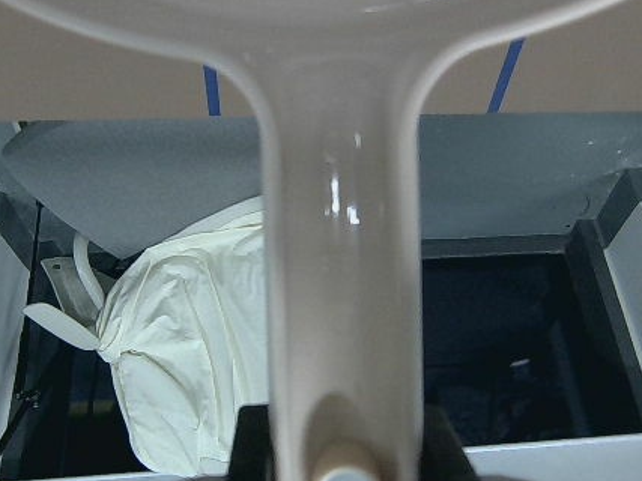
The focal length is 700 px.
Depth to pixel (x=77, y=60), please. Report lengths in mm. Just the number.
530

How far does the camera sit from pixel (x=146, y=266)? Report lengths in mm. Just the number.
1521

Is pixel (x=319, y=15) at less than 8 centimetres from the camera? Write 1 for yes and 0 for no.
0

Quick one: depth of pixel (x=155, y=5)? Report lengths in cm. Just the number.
18.3

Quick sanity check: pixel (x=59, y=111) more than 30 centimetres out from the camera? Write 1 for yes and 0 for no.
1

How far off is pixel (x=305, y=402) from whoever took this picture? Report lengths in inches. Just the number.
5.7

